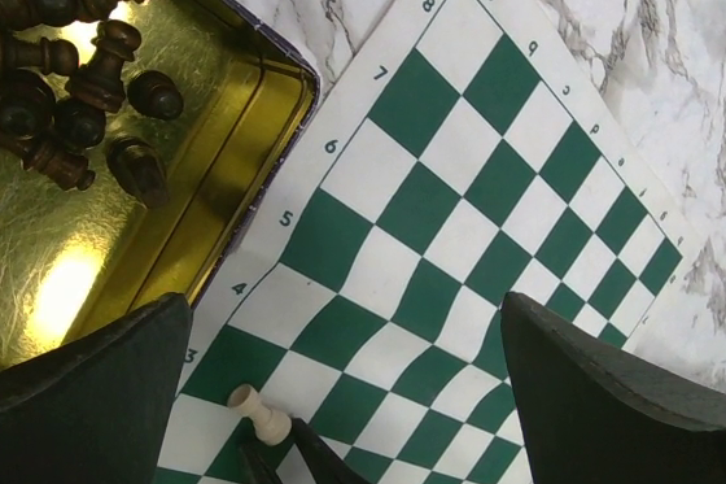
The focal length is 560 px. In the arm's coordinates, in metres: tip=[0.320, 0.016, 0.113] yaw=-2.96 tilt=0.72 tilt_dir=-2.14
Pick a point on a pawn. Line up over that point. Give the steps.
Pawn: at (271, 421)
Going straight down, the gripper lands at: (227, 204)
Error right in the image ~ 0.010 m
Error up in the image ~ -0.111 m
Image right, in the arm's axes = (cos(yaw), sin(yaw)) = (cos(-2.96), sin(-2.96)) = (-0.984, -0.181)
Image up, in the arm's axes = (-sin(yaw), cos(yaw)) = (0.181, -0.984)
Move = error right * image right + error up * image up = 0.010 * (-0.984, -0.181) + (-0.111) * (0.181, -0.984) = (-0.030, 0.107) m
Target = tip + move = (0.320, 0.016) + (-0.030, 0.107) = (0.290, 0.123) m
Length of the move = sqrt((-0.030)**2 + 0.107**2) = 0.111 m
Already lined up (within 0.02 m)? 0.111 >= 0.02, so no
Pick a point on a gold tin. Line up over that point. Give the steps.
Gold tin: at (73, 254)
Going straight down, the gripper lands at: (227, 204)
Error right in the image ~ -0.058 m
Error up in the image ~ -0.010 m
Image right, in the arm's axes = (cos(yaw), sin(yaw)) = (cos(-2.96), sin(-2.96)) = (-0.984, -0.181)
Image up, in the arm's axes = (-sin(yaw), cos(yaw)) = (0.181, -0.984)
Move = error right * image right + error up * image up = -0.058 * (-0.984, -0.181) + (-0.010) * (0.181, -0.984) = (0.055, 0.020) m
Target = tip + move = (0.320, 0.016) + (0.055, 0.020) = (0.375, 0.036) m
Length of the move = sqrt(0.055**2 + 0.020**2) = 0.059 m
Already lined up (within 0.02 m)? 0.059 >= 0.02, so no
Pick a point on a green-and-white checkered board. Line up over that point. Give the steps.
Green-and-white checkered board: at (467, 190)
Going straight down, the gripper lands at: (227, 204)
Error right in the image ~ 0.125 m
Error up in the image ~ -0.013 m (measured parallel to the ground, though from here the point appears above the landing spot)
Image right, in the arm's axes = (cos(yaw), sin(yaw)) = (cos(-2.96), sin(-2.96)) = (-0.984, -0.181)
Image up, in the arm's axes = (-sin(yaw), cos(yaw)) = (0.181, -0.984)
Move = error right * image right + error up * image up = 0.125 * (-0.984, -0.181) + (-0.013) * (0.181, -0.984) = (-0.125, -0.010) m
Target = tip + move = (0.320, 0.016) + (-0.125, -0.010) = (0.195, 0.006) m
Length of the move = sqrt((-0.125)**2 + (-0.010)**2) = 0.125 m
Already lined up (within 0.02 m)? 0.125 >= 0.02, so no
